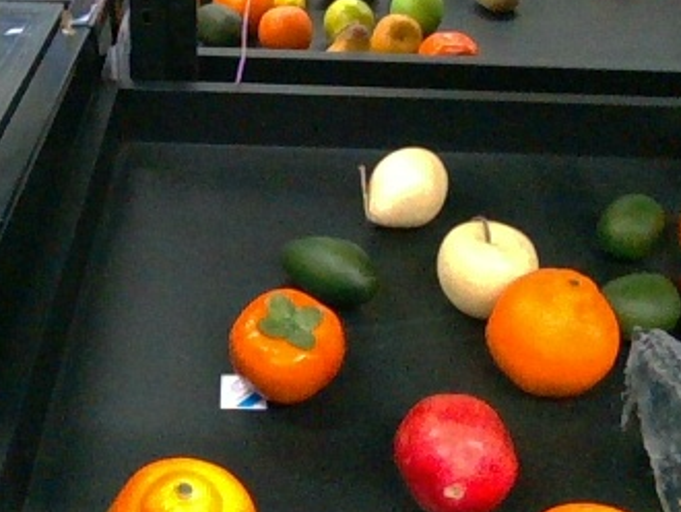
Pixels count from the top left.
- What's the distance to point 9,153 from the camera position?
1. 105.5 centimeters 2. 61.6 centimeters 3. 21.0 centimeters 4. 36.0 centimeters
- 2
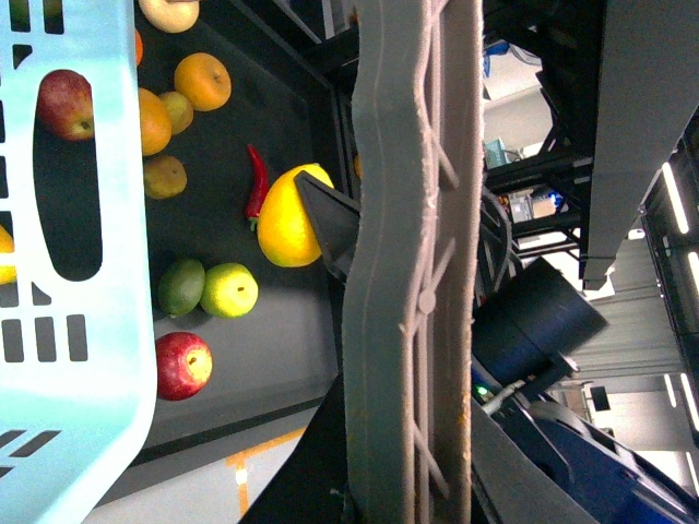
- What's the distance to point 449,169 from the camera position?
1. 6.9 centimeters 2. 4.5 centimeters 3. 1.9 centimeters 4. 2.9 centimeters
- 1
